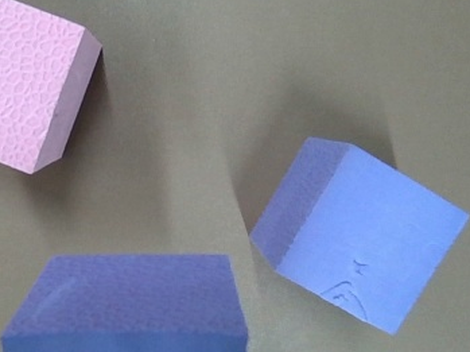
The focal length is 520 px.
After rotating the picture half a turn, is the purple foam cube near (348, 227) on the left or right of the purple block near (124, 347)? left
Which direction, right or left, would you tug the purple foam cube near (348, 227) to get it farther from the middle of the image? right
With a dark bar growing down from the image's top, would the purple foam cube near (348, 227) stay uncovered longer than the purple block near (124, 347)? no
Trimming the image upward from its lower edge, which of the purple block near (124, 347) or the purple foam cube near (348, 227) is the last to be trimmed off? the purple foam cube
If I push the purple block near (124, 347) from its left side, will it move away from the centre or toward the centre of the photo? toward the centre
